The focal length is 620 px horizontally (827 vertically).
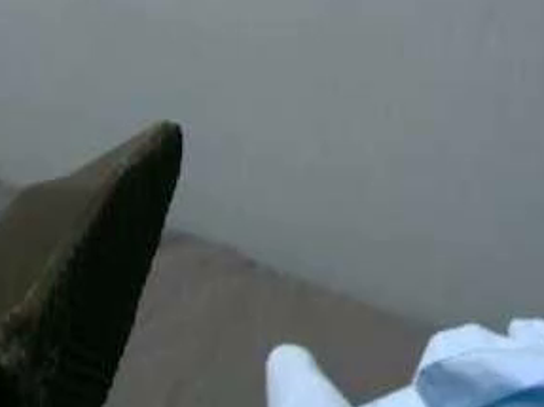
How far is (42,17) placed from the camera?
887 mm

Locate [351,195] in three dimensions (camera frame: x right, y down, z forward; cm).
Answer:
(10.2, -0.7, 77.3)

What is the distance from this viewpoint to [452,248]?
731 mm

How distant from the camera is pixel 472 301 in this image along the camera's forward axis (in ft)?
2.404

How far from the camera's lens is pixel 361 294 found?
79.4 cm

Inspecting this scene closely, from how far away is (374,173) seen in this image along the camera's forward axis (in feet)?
2.473

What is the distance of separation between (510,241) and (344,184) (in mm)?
211

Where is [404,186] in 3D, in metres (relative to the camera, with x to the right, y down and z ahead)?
(0.163, -0.015, 0.741)

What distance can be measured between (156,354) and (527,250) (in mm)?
421

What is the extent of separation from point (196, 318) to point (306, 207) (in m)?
0.212

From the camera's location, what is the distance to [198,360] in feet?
1.937

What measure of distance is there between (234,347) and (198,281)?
120 mm

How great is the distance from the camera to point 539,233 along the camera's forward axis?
26.93 inches

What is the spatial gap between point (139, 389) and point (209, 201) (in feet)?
1.105

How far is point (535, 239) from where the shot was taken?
688mm

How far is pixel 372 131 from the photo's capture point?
29.28 inches

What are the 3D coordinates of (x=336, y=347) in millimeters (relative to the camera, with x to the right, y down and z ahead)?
(68, 110, 633)

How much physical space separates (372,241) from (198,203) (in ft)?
0.813

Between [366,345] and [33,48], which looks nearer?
[366,345]
